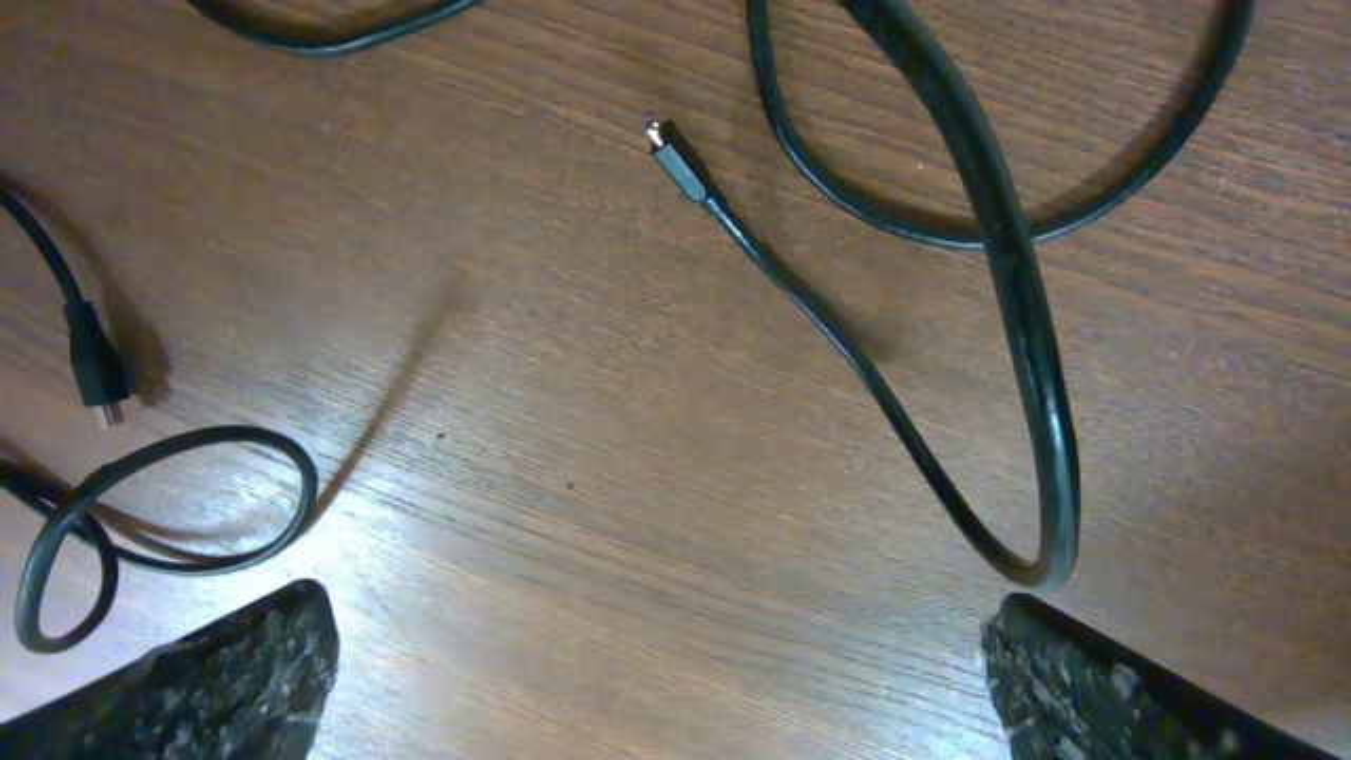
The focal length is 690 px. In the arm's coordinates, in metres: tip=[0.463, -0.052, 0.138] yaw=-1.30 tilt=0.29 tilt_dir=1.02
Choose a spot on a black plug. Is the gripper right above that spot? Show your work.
Black plug: at (93, 381)
Going straight down, the gripper lands at: (761, 381)
Offset right in the picture ≈ -0.274 m
Offset up in the picture ≈ -0.015 m
Picture right, in the arm's axes = (cos(yaw), sin(yaw)) = (cos(-1.30), sin(-1.30)) = (0.267, -0.964)
Picture up, in the arm's axes = (-sin(yaw), cos(yaw)) = (0.964, 0.267)
Move = offset right × picture right + offset up × picture up = -0.274 × (0.267, -0.964) + (-0.015) × (0.964, 0.267) = (-0.088, 0.260) m
Goal = tip + move = (0.463, -0.052) + (-0.088, 0.260) = (0.375, 0.208) m
Distance to move = √((-0.088)² + 0.260²) = 0.274 m
Lined up (within 0.02 m)? 0.274 ≥ 0.02, so no
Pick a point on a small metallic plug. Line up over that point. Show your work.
Small metallic plug: at (670, 146)
Going straight down, the gripper lands at: (761, 381)
Offset right in the picture ≈ -0.031 m
Offset up in the picture ≈ 0.075 m
Picture right, in the arm's axes = (cos(yaw), sin(yaw)) = (cos(-1.30), sin(-1.30)) = (0.267, -0.964)
Picture up, in the arm's axes = (-sin(yaw), cos(yaw)) = (0.964, 0.267)
Move = offset right × picture right + offset up × picture up = -0.031 × (0.267, -0.964) + 0.075 × (0.964, 0.267) = (0.064, 0.050) m
Goal = tip + move = (0.463, -0.052) + (0.064, 0.050) = (0.527, -0.002) m
Distance to move = √(0.064² + 0.050²) = 0.081 m
Lined up before the move (within 0.02 m)? 0.081 ≥ 0.02, so no
